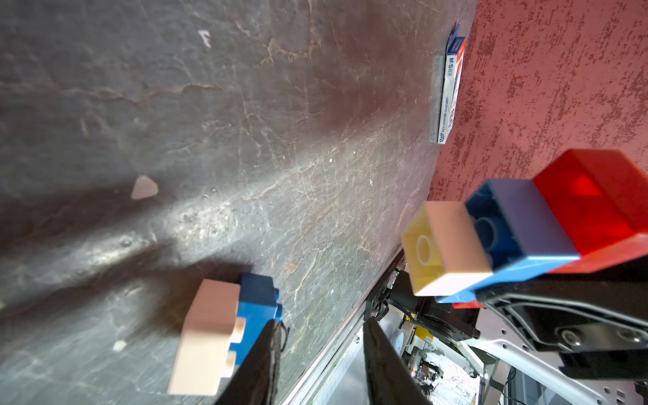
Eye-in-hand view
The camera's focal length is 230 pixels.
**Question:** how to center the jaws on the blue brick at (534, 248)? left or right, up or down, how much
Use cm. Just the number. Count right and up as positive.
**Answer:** 7.2, 4.0

